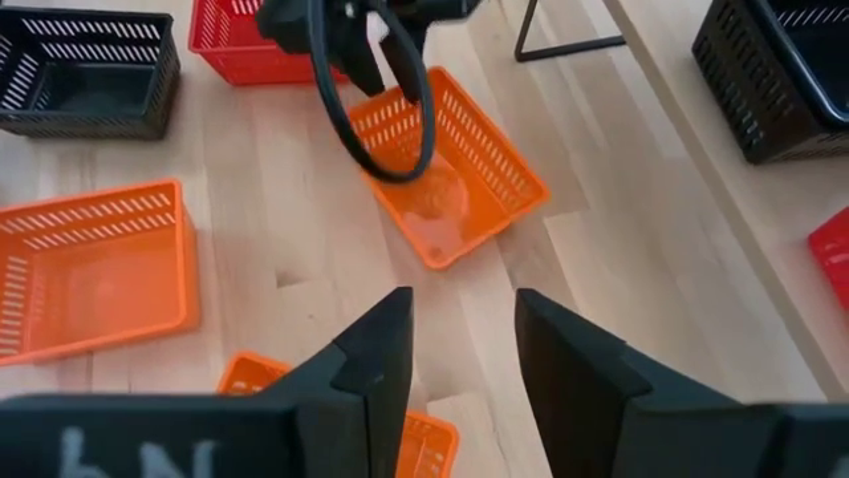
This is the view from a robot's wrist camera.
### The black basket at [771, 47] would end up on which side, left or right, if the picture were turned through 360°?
Right.

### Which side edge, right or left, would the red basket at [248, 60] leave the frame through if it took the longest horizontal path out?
Right.

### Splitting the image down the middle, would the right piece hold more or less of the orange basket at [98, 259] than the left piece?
Less.

